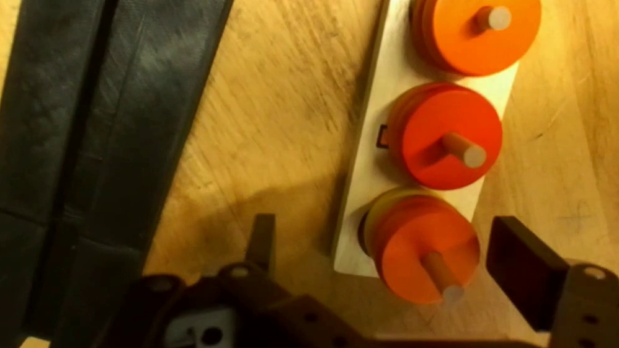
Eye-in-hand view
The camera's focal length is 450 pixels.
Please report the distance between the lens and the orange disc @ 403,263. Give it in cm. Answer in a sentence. Along the camera's viewing axis, the orange disc @ 403,263 is 15.6 centimetres out.
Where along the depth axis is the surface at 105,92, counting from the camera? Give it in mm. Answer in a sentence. From the lens, the surface at 105,92 is about 168 millimetres away.
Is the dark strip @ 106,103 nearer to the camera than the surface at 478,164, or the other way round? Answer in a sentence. Of the surface at 478,164 and the dark strip @ 106,103, the lower depth value goes to the surface at 478,164.
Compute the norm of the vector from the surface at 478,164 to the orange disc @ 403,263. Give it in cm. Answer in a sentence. As the crow flies, the surface at 478,164 to the orange disc @ 403,263 is 4.3 centimetres.
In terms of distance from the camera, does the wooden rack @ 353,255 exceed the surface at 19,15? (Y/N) Y.
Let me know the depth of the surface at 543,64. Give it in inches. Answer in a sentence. From the viewpoint of this photo, the surface at 543,64 is 7.2 inches away.
